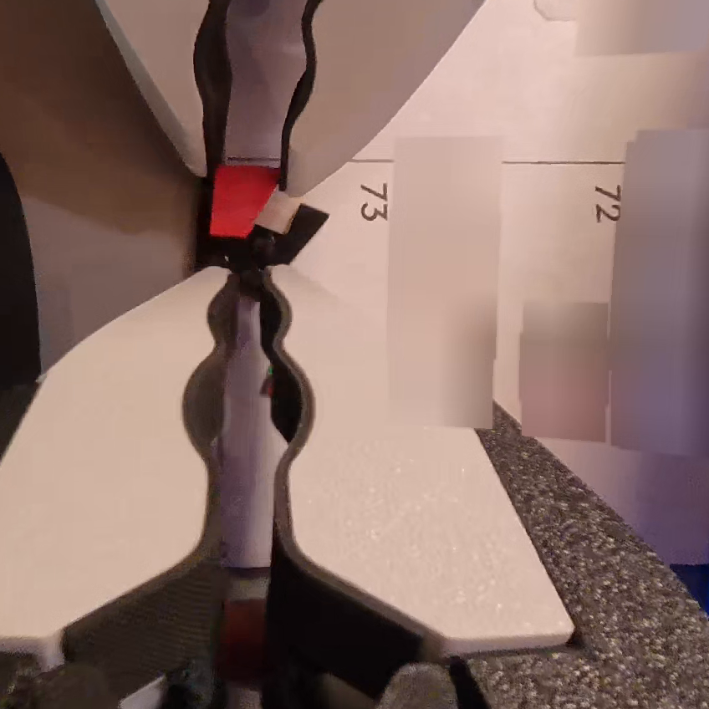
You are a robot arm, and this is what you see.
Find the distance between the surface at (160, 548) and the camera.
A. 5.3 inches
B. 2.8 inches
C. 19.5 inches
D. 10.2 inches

B.

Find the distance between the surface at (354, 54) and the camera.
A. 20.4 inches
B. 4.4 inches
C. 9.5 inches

B.

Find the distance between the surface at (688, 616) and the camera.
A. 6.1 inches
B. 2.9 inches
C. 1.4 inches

B.

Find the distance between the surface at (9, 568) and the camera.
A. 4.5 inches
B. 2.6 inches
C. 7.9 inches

B.

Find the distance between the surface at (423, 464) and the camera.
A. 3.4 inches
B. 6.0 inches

A.

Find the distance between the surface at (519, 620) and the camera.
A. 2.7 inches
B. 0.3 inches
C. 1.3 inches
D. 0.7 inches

A.

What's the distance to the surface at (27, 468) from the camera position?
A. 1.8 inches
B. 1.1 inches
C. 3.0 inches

C.

